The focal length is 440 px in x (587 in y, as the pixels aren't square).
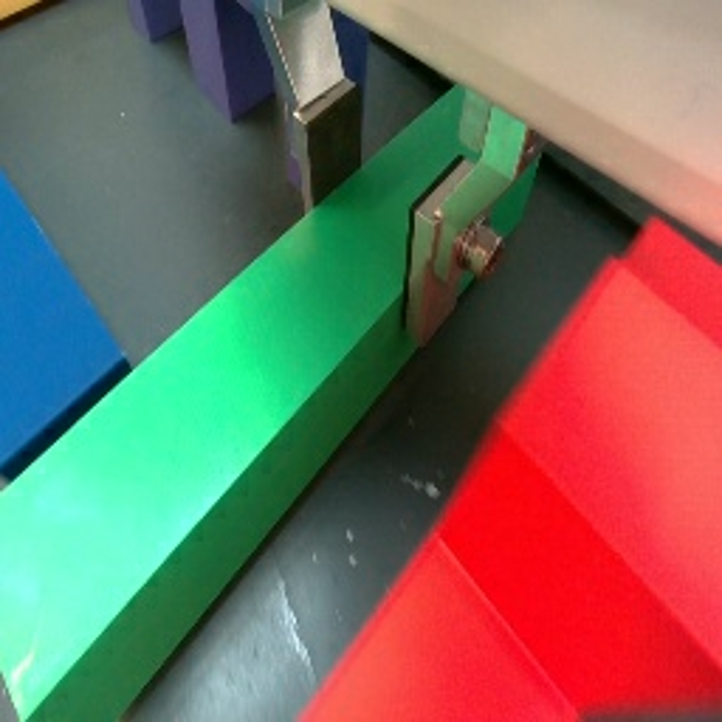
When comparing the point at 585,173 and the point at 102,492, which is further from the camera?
the point at 585,173

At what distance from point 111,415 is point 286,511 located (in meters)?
0.058

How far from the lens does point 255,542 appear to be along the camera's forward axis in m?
0.137

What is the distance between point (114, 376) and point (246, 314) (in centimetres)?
3.9

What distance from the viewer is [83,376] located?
121 millimetres

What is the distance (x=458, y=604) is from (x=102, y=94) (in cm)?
25.3

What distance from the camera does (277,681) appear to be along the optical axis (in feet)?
0.415

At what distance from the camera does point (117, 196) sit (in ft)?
0.652

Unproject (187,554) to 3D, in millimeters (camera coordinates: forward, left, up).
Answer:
(110, 42, -37)

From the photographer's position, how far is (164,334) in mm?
171

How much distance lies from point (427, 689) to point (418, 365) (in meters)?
0.112

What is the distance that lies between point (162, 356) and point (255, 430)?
33 millimetres

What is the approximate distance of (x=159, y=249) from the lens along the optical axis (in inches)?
7.40

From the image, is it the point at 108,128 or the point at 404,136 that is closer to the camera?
the point at 404,136

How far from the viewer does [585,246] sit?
8.05 inches

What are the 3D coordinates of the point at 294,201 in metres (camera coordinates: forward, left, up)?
(0.204, 0.027, 0.055)

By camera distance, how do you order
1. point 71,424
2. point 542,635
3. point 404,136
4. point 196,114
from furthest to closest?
1. point 196,114
2. point 404,136
3. point 71,424
4. point 542,635

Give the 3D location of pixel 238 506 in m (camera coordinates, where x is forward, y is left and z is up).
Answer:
(0.119, 0.031, -0.030)

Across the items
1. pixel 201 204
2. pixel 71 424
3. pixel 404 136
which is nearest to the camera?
pixel 71 424

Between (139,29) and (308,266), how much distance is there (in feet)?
0.633

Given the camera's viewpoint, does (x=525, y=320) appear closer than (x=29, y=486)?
No

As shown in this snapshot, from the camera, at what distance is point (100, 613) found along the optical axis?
9.8 centimetres

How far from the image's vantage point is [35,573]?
0.329 ft
